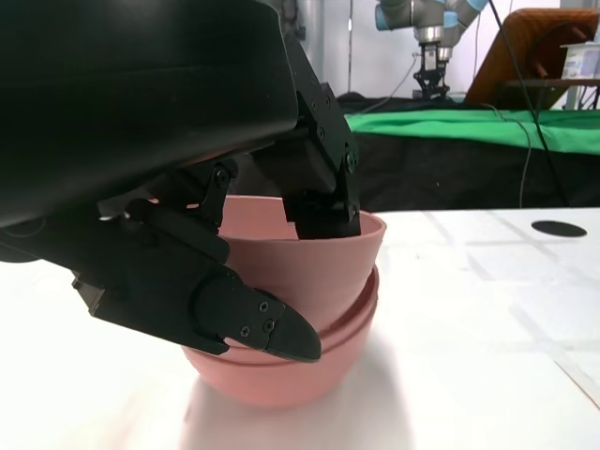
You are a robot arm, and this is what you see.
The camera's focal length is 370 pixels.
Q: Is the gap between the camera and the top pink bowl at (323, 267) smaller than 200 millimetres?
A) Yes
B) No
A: A)
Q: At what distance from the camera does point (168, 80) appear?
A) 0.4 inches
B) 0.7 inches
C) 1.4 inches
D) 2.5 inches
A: D)
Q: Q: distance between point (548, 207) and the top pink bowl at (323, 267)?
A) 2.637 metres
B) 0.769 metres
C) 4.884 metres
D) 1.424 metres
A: B)
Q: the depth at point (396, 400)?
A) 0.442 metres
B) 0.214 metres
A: B)
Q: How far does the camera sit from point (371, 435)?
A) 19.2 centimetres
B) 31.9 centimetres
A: A)
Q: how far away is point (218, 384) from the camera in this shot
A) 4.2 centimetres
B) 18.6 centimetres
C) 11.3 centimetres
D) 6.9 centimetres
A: B)
